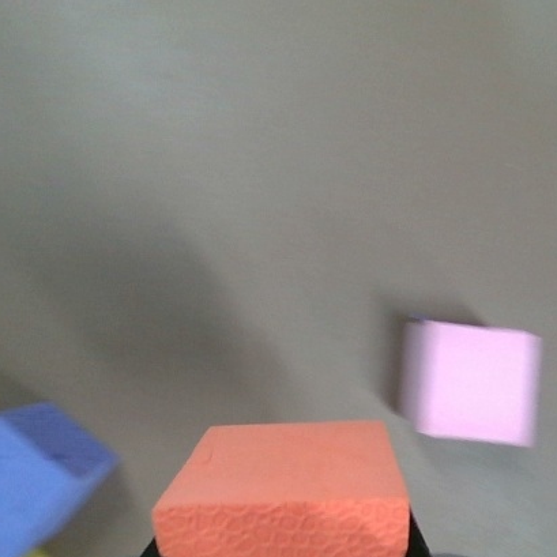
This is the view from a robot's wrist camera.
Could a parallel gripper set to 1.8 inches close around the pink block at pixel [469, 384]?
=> no
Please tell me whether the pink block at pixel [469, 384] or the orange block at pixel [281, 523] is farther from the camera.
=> the pink block
